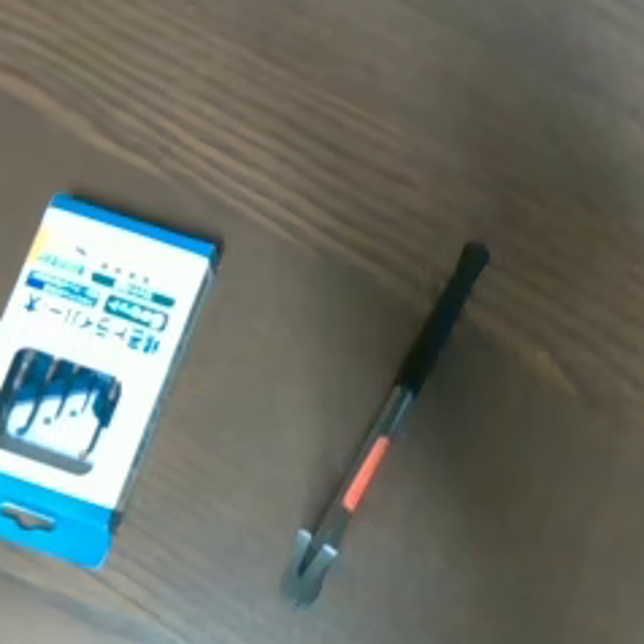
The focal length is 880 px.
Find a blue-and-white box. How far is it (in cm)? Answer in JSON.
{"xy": [58, 409], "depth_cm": 37.4}
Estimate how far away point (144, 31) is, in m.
0.439
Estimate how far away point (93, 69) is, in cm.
43.2
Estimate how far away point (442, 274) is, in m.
0.419
